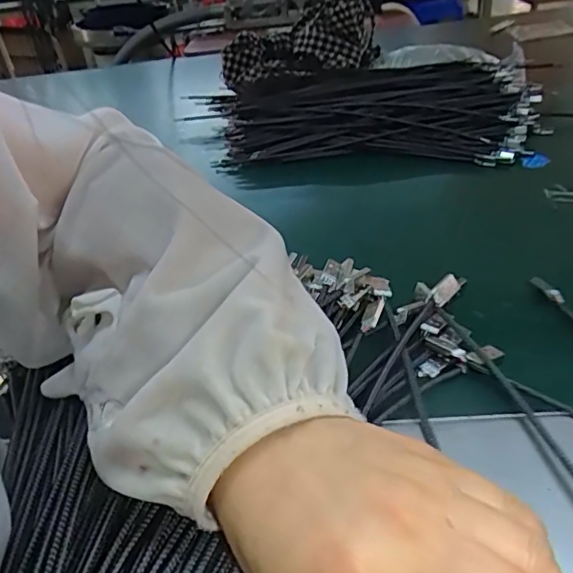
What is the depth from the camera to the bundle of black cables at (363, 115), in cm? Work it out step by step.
Edges: (184, 117), (540, 117)
Physical size parallel to the image plane ≈ 38.6 cm
Size in the image = 540 - 184 = 356 px
Focal length ≈ 530 px
Depth = focal length × physical size / size in the image = 530 × 38.6 / 356 = 57.5 cm
